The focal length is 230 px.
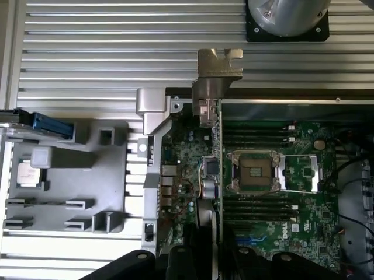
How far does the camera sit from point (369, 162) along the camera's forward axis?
0.400 m

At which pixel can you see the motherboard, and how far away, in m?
(298, 222), 0.394 m

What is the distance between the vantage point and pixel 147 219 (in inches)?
10.08

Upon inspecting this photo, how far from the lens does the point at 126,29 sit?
0.465 metres

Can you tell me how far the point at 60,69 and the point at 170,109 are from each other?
0.323 meters

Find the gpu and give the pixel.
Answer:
(219, 169)

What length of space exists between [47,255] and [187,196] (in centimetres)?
28.3

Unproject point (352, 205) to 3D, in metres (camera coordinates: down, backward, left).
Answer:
(0.112, -0.405, -0.296)

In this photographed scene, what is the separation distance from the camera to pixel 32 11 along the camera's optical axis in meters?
0.483

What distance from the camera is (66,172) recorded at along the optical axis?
430 mm

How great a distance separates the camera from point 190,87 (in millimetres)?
270

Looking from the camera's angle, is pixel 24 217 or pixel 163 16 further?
pixel 163 16

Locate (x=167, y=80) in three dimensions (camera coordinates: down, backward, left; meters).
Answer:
(-0.123, -0.450, 0.037)

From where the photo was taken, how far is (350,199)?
1.333ft

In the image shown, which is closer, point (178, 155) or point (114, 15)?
point (178, 155)

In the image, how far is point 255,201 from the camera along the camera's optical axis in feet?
1.305

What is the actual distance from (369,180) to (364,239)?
104 mm

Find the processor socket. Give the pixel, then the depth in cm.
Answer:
(252, 172), 40.4 cm

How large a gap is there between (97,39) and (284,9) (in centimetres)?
36.0

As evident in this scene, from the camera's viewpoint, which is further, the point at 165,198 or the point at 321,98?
the point at 165,198
